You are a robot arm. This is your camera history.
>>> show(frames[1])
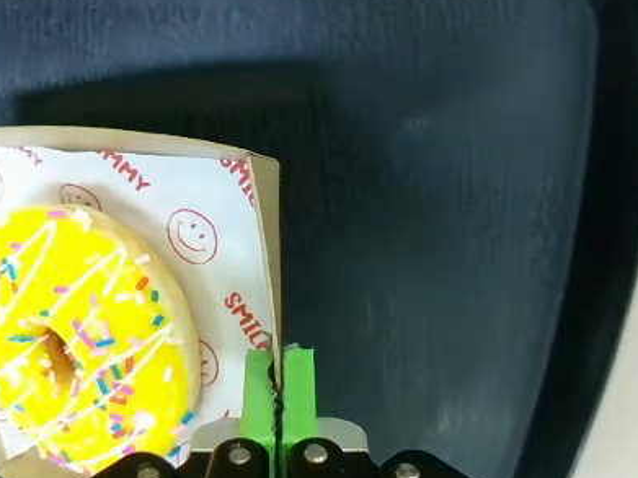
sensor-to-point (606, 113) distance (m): 0.200
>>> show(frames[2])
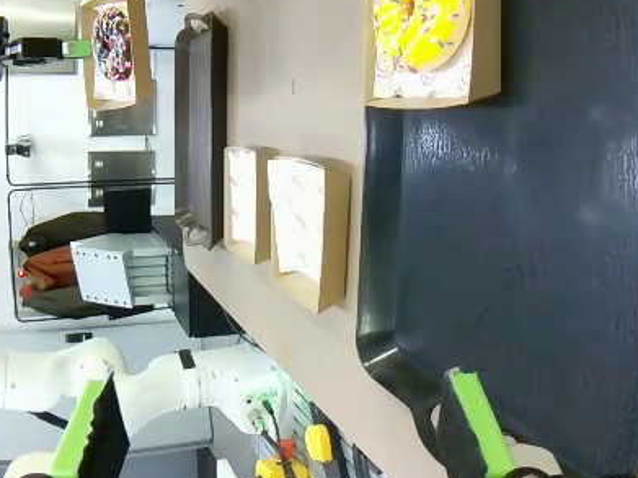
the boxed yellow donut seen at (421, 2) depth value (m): 0.373
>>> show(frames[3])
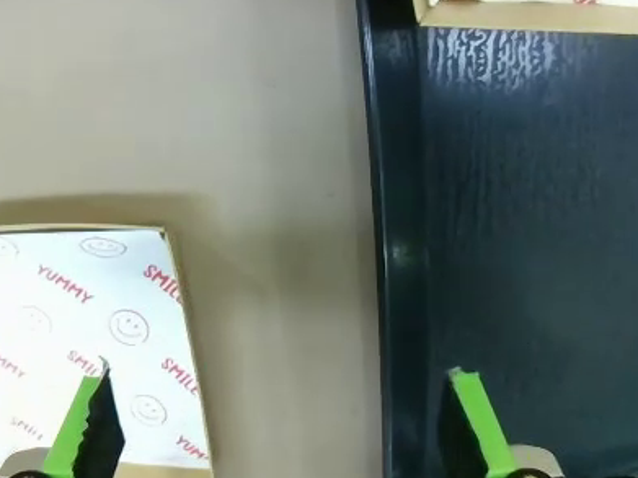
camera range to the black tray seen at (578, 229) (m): 0.207
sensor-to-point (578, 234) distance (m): 0.208
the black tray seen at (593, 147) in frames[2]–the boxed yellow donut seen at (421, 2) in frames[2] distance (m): 0.154
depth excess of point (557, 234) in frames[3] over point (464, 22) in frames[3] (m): 0.054
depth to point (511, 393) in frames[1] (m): 0.255
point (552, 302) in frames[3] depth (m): 0.218
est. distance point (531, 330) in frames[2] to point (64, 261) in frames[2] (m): 4.000
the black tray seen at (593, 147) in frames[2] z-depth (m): 0.299
